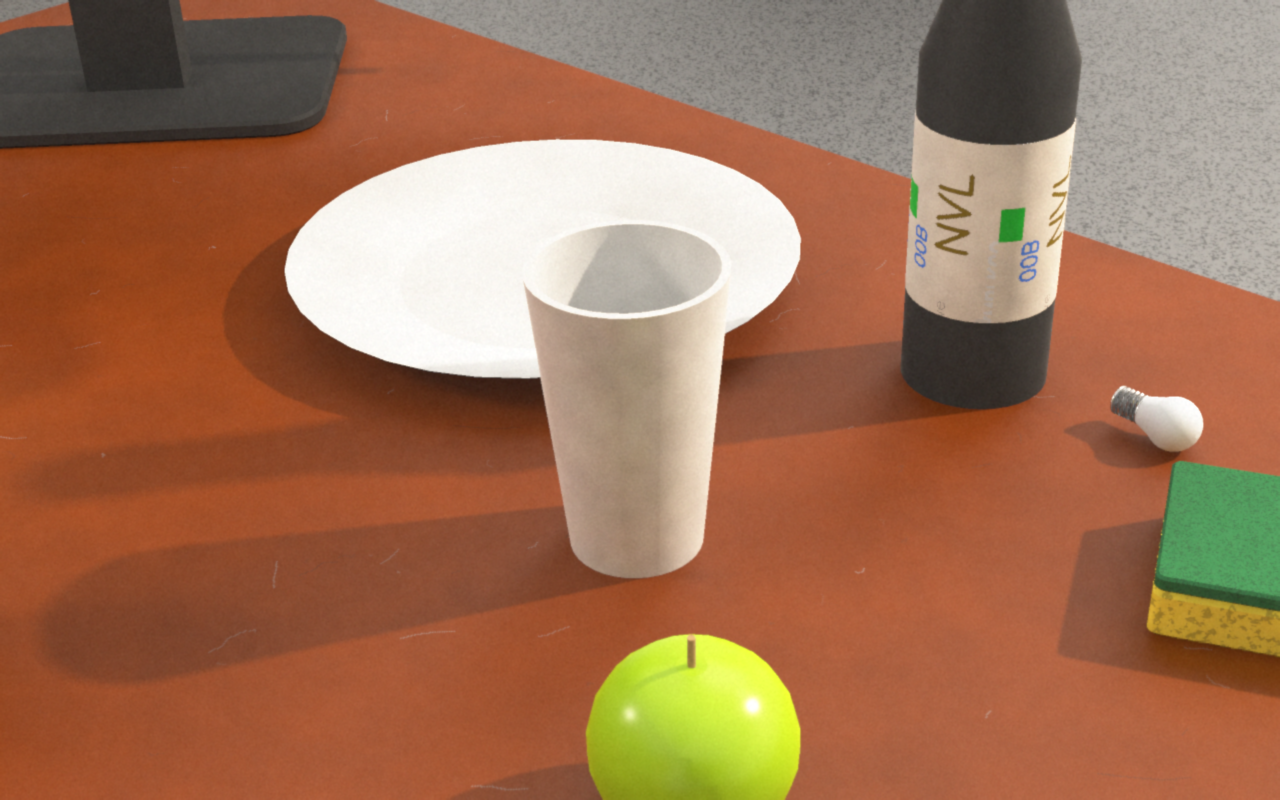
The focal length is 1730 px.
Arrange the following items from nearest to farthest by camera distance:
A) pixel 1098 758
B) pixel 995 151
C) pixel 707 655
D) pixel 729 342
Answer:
1. pixel 707 655
2. pixel 1098 758
3. pixel 995 151
4. pixel 729 342

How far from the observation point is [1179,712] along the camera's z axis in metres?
0.545

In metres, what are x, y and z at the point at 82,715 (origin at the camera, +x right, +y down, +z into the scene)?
(-0.180, 0.102, 0.559)

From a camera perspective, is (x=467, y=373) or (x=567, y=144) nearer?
(x=467, y=373)

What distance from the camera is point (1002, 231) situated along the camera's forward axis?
654mm

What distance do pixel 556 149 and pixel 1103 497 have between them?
0.359 metres

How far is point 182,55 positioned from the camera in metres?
0.987

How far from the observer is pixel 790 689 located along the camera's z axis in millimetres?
559

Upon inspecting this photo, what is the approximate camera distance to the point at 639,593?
1.979 ft

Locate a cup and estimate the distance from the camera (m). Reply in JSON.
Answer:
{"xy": [631, 385], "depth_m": 0.559}

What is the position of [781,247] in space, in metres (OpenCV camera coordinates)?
(0.064, -0.069, 0.782)

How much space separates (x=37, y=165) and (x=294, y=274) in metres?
0.240

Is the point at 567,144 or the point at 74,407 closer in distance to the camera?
the point at 74,407

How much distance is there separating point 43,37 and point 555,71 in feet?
1.056

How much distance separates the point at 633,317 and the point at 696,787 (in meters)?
0.151

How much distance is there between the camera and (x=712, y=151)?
91.6cm

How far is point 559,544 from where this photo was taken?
2.063ft

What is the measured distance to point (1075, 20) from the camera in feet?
10.268
